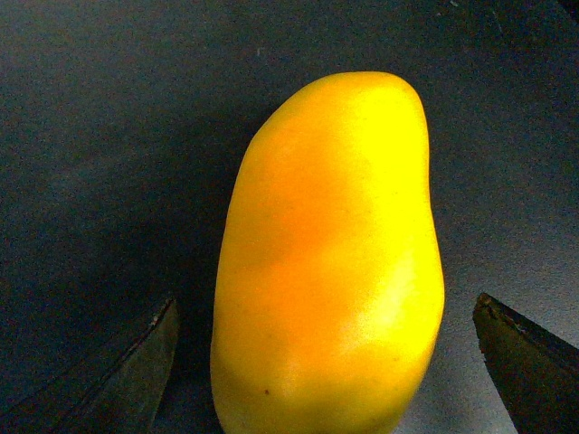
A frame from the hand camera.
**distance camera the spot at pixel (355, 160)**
8.7 centimetres

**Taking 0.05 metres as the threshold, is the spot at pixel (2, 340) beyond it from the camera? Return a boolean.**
True

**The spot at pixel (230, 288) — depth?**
8.6 centimetres

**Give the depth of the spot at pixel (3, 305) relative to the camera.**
12.5 centimetres

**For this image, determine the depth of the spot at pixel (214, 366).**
8.8 centimetres

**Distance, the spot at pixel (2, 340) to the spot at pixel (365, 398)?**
12.4 centimetres

